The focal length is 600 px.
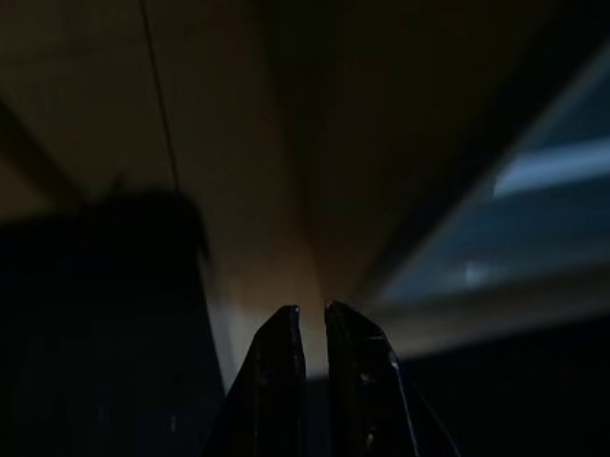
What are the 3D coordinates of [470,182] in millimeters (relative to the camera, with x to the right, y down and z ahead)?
(64, -17, 233)

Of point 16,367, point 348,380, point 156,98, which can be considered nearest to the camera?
point 348,380

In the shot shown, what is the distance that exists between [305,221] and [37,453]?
0.321 metres

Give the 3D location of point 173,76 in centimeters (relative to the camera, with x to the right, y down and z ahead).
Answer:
(-14.0, -16.2, 64.2)

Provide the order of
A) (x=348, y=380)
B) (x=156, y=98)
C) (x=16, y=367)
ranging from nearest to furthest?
(x=348, y=380)
(x=16, y=367)
(x=156, y=98)

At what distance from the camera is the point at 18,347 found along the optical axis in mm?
524

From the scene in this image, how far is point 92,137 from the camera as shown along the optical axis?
0.605 meters

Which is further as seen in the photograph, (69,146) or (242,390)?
(69,146)

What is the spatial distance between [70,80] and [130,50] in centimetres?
7.2

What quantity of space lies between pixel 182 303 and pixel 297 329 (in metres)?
0.466

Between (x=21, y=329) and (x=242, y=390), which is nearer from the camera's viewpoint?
(x=242, y=390)

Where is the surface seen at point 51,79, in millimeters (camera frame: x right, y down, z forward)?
(-267, -157, 627)

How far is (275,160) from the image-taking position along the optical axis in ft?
2.008

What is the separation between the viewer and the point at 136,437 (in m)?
0.505

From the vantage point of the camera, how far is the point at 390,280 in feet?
1.243

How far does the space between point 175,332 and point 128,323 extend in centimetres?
4.4

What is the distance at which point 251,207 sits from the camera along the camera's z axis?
591mm

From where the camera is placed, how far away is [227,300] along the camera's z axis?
0.555 metres

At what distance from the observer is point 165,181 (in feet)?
1.949

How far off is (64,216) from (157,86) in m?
0.172

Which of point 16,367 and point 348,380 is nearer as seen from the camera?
point 348,380

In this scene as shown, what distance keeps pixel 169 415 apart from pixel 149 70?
36.2 centimetres

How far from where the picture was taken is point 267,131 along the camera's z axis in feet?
2.048
